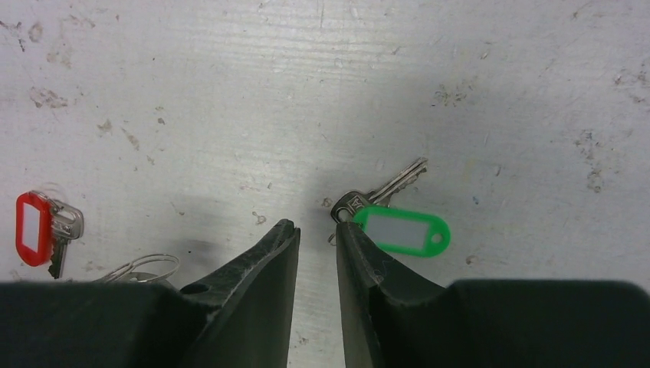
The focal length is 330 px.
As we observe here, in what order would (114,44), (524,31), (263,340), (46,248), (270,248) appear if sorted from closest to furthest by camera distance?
(263,340)
(270,248)
(524,31)
(114,44)
(46,248)

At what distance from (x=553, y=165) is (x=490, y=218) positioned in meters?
0.036

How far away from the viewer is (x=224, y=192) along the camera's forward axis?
176mm

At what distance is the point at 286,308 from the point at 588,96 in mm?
153

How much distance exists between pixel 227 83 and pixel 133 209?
91 mm

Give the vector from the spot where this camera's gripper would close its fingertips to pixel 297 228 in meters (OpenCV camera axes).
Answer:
(-0.010, 0.004, 0.017)

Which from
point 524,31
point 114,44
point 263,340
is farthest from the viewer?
point 114,44

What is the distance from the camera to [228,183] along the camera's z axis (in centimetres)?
17.4

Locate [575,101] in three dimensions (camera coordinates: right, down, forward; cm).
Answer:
(10.8, -3.5, 14.1)

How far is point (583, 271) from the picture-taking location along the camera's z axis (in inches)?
6.29

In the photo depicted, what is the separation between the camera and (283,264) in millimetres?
111

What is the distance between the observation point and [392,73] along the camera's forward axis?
0.148m

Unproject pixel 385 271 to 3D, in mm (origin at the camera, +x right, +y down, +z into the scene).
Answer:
(16, 22, 84)

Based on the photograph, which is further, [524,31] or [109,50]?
[109,50]

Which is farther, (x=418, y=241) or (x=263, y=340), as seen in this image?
(x=418, y=241)

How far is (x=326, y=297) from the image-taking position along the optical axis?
0.184m

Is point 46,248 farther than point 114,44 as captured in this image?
Yes

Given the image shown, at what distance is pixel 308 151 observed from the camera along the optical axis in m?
0.163

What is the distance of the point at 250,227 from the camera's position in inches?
7.05

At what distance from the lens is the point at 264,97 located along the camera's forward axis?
15.9 cm

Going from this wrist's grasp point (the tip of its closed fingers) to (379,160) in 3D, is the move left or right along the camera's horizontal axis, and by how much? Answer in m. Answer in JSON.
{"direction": "right", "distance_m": 0.030}

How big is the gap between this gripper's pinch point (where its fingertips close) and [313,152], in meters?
0.036

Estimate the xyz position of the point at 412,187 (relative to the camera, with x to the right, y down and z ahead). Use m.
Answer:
(0.043, 0.002, 0.161)

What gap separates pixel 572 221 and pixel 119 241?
0.240 metres

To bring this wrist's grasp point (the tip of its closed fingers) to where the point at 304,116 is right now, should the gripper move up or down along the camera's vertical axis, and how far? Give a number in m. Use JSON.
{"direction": "up", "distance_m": 0.050}

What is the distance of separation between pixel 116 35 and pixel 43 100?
59mm

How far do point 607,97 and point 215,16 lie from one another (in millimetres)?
175
